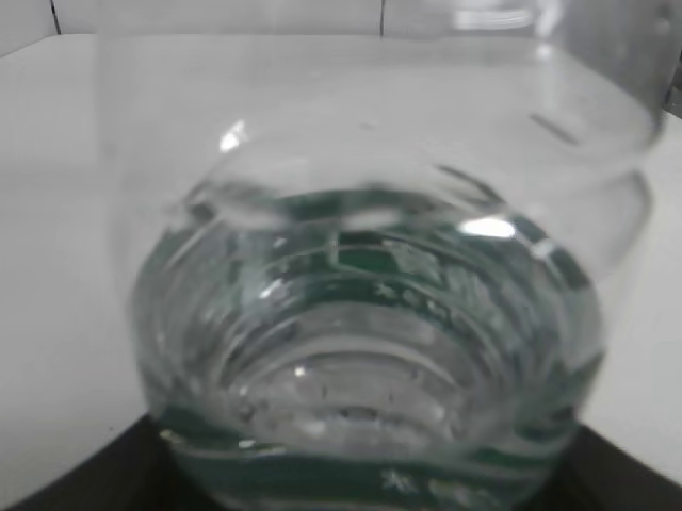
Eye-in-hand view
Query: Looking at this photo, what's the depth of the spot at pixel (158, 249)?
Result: about 0.24 meters
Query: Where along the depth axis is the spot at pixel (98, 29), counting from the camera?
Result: about 0.68 meters
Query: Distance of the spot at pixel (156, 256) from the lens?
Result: about 0.24 meters
